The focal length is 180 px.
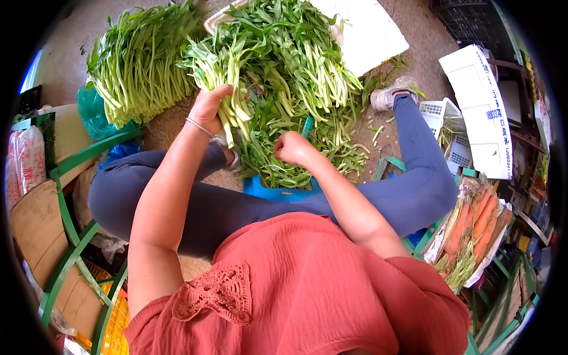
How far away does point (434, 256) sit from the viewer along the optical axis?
0.355m

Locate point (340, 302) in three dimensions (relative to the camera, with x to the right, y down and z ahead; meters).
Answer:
(0.051, 0.107, 0.135)

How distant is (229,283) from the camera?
0.171m

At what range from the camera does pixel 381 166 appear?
2.160 ft

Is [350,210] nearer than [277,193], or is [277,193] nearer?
[350,210]

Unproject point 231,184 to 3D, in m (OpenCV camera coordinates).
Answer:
(-0.193, -0.003, 0.638)

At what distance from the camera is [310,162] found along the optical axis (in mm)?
346

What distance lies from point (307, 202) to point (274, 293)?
260 mm

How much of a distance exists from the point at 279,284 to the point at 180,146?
0.235 m

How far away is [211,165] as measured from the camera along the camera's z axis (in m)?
0.445

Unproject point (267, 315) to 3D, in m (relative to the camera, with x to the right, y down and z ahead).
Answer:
(-0.018, 0.133, 0.153)

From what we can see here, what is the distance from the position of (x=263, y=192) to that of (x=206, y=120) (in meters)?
0.285

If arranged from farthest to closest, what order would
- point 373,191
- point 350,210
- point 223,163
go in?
point 223,163 > point 373,191 > point 350,210

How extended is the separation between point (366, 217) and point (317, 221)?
96 millimetres

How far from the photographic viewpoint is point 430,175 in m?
0.310

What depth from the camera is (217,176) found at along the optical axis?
61.9 centimetres

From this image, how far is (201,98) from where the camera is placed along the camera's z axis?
0.257m

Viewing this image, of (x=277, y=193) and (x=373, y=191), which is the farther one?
(x=277, y=193)

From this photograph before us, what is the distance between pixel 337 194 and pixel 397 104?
0.414 m

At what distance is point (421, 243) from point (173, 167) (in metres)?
0.592

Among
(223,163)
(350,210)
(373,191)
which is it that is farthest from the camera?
(223,163)

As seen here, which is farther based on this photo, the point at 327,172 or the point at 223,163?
the point at 223,163

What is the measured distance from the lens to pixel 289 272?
20.8cm
